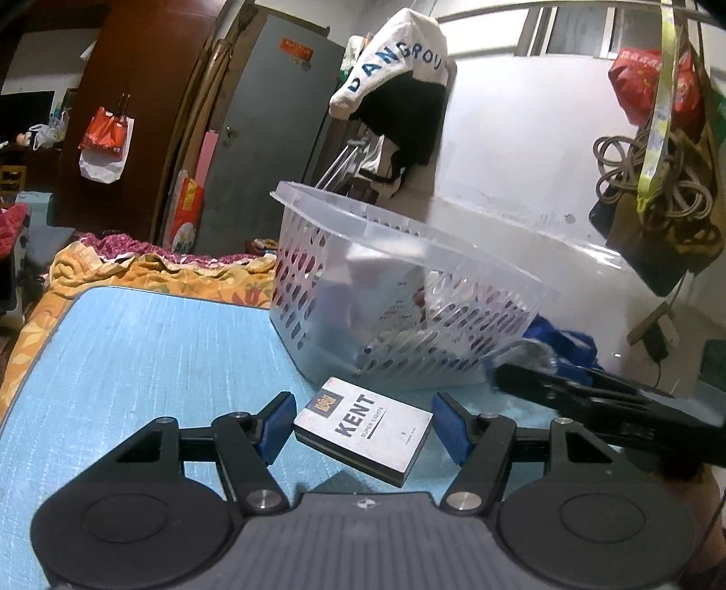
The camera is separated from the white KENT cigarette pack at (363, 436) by 12 cm.
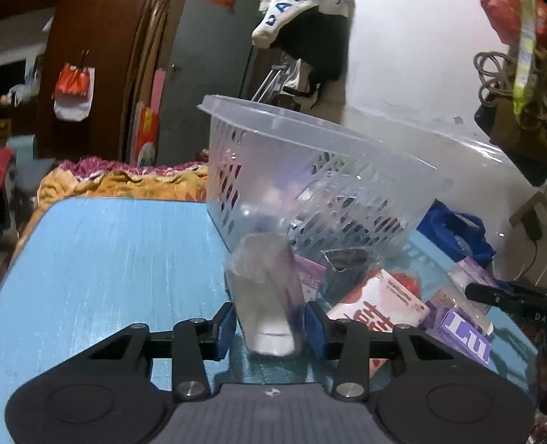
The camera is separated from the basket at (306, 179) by 19 cm.
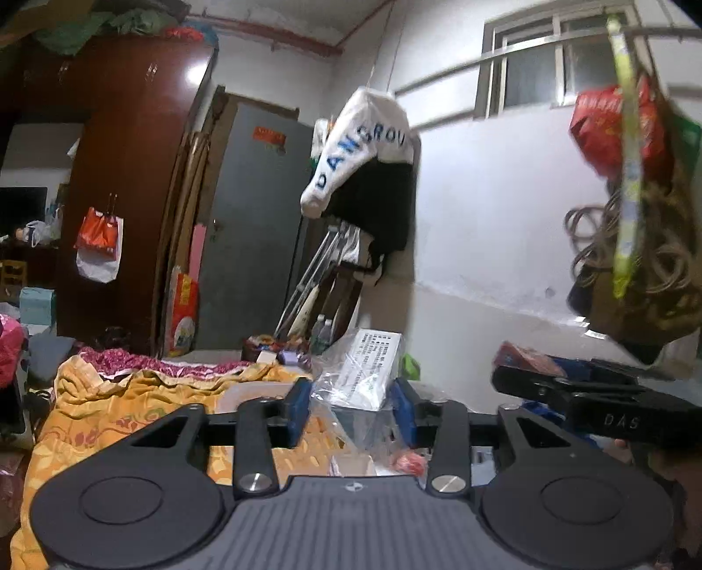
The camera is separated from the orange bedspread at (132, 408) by 73 cm.
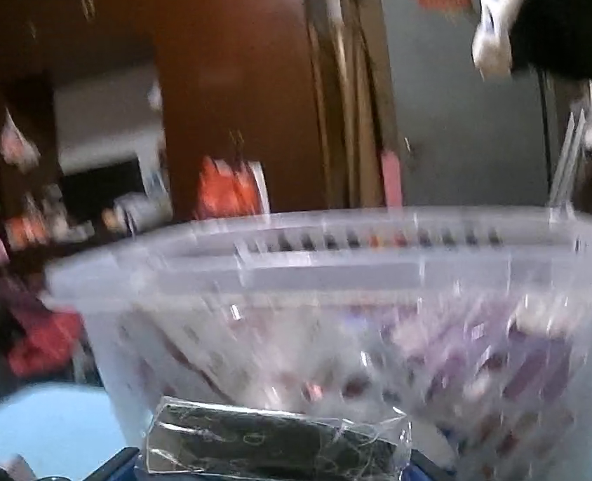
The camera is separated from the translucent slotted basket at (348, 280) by 19 cm.
